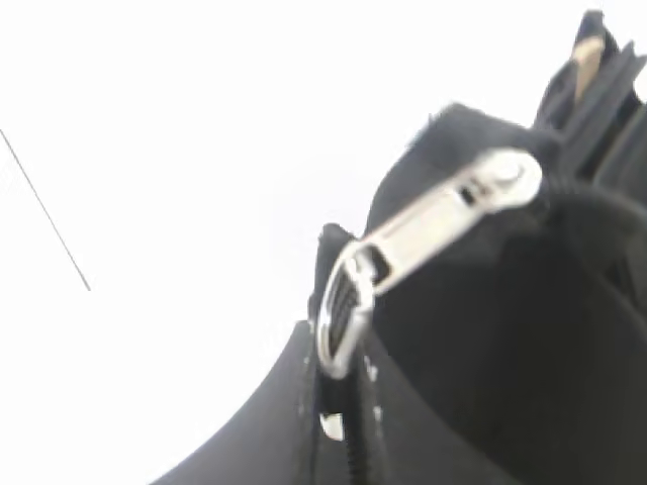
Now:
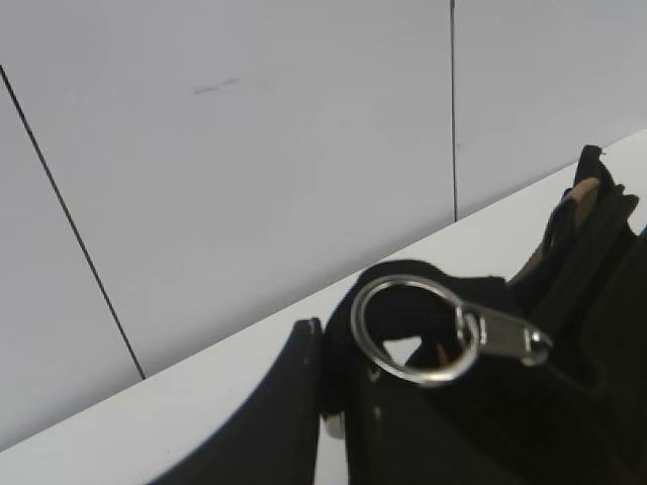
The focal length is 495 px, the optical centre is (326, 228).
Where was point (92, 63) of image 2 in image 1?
out of view
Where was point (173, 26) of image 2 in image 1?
out of view
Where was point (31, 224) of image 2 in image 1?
out of view
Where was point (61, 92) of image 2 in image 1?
out of view
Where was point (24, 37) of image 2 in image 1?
out of view
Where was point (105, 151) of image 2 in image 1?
out of view
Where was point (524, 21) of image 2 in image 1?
out of view
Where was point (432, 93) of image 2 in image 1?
out of view
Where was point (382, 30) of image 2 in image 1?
out of view
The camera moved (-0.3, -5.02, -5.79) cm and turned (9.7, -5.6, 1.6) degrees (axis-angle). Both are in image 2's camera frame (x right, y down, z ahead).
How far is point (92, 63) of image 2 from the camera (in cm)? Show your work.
In image 1: out of view, so can't triangulate
Depth ~ 41.9 cm
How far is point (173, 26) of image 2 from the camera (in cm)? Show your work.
In image 1: out of view, so can't triangulate
Depth ~ 44.0 cm
